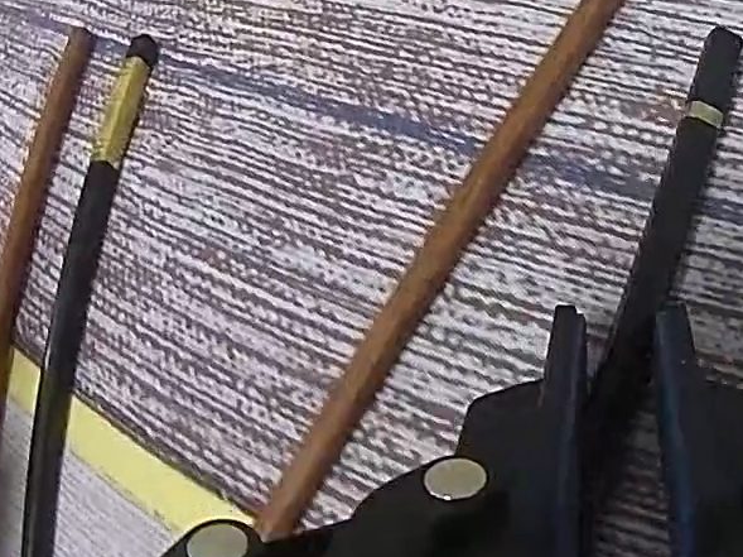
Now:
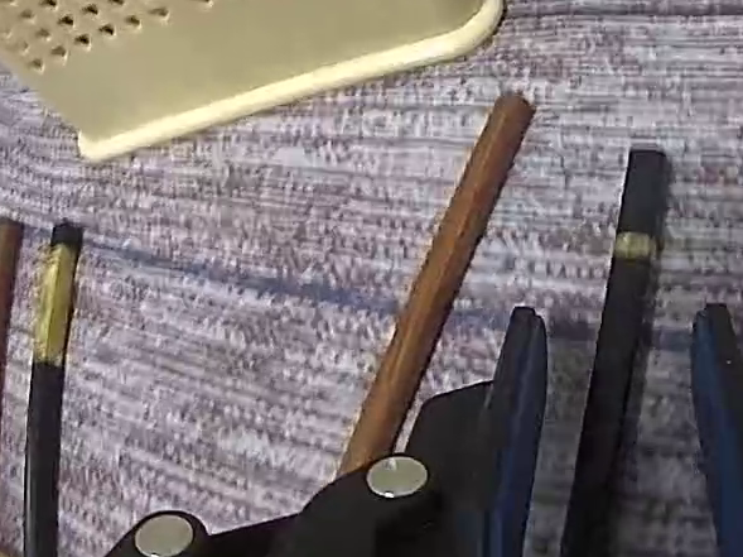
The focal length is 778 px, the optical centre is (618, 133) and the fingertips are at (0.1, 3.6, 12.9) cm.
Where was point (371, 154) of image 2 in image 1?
[467, 9]
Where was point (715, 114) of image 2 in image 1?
out of view
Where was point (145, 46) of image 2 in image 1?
out of view
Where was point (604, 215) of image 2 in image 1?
[684, 94]
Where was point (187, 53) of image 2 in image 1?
out of view
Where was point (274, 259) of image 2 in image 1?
[357, 91]
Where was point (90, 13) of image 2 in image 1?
out of view
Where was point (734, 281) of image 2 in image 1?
out of view
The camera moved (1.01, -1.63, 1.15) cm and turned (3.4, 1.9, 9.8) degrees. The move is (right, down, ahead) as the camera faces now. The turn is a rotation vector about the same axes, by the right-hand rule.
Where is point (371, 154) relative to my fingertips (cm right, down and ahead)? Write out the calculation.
Same point in image 1: (467, 9)
Lens distortion: small
Without the rotation = (467, 9) rotated by (-3.4, -1.9, -9.8) degrees = (426, 85)
Parallax in y = 85 - 154 = -69 px
Pixels from centre = 85 - 133 = -48 px
Depth = (focal length * move down - pixels from centre * move ahead) / parallax = (778 * (-1.63) - (-48) * 1.15) / (-69) = (-1268.14 - (-55.2)) / (-69) = -1212.94 / (-69) = 17.6 cm
Right of the camera: about -5.8 cm
Down from the camera: about 0.5 cm
From the fingertips = (right, down, depth) - fingertips = (-5.8, 0.5, 17.6) - (0.1, 3.6, 12.9) = (-5.9, -3.1, 4.7) cm
Is that point where the fingertips would close? no
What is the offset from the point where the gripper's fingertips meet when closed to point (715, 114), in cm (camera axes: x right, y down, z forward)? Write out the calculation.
Same point in image 1: out of view, so can't triangulate
Estimated depth: about 15.6 cm
Right of the camera = (x - centre x) * depth / focal length = (715 - 618) * 15.6 / 778 = 1.9 cm
Down from the camera = (y - centre y) * depth / focal length = (114 - 133) * 15.6 / 778 = -0.4 cm
From the fingertips = (right, down, depth) - fingertips = (1.9, -0.4, 15.6) - (0.1, 3.6, 12.9) = (1.8, -4.0, 2.7) cm
Is that point where the fingertips would close? no
